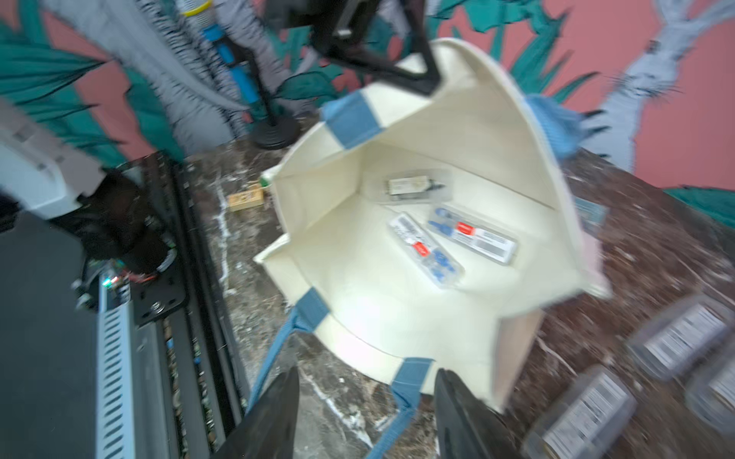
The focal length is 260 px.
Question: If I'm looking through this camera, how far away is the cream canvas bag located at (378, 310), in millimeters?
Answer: 334 millimeters.

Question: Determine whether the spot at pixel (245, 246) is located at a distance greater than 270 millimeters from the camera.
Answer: Yes.

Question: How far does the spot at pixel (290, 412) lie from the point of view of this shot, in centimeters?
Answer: 8.5 centimeters.

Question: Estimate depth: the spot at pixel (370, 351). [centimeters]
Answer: 29.0 centimeters.

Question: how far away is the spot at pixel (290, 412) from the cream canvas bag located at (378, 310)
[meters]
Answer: 0.254 meters.

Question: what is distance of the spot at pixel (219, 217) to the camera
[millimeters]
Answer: 458 millimeters.

